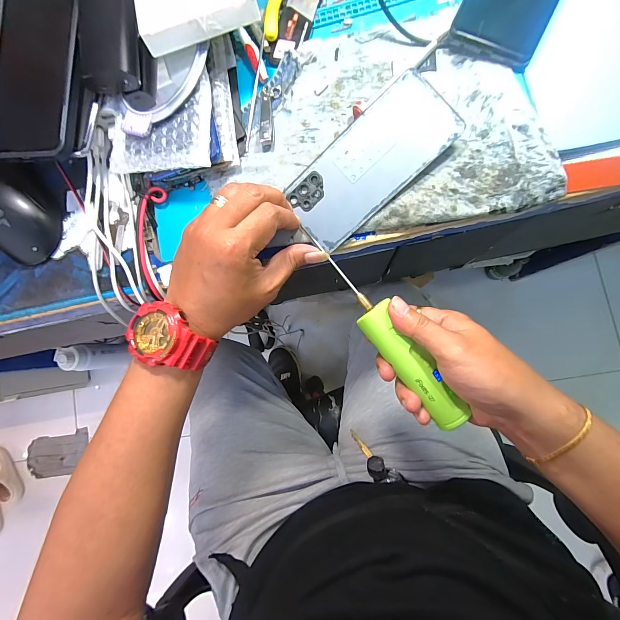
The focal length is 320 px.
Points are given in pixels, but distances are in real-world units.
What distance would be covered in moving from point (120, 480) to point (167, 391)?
0.234 feet

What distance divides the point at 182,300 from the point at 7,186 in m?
0.223

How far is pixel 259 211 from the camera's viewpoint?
0.244 m

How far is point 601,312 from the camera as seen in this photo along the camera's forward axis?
3.285ft

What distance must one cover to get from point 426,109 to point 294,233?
0.486 feet

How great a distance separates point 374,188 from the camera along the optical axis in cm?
27.6

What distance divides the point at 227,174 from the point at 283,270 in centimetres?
11.3

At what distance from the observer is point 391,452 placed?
45.2cm

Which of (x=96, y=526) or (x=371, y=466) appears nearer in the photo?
(x=96, y=526)

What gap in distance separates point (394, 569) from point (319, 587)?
7.0 cm

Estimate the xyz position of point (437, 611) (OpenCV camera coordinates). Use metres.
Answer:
(0.101, 0.238, 0.251)

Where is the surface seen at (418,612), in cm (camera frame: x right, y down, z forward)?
(8.6, 24.0, 25.2)

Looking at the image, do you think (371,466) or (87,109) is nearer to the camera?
(87,109)

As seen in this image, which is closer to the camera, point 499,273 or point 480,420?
point 480,420

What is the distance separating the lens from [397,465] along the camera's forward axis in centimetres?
44.2

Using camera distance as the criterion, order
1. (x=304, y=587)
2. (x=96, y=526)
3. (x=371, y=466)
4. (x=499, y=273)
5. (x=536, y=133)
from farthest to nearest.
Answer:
(x=499, y=273) > (x=371, y=466) > (x=304, y=587) > (x=536, y=133) > (x=96, y=526)

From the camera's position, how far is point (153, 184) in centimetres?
30.7

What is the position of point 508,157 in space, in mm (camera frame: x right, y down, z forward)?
(165, -127, 265)

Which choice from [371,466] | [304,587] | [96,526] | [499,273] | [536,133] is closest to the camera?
[96,526]

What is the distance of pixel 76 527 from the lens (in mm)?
231

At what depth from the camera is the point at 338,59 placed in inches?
11.74

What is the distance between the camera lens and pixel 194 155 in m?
0.270

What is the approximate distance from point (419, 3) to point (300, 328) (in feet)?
2.874
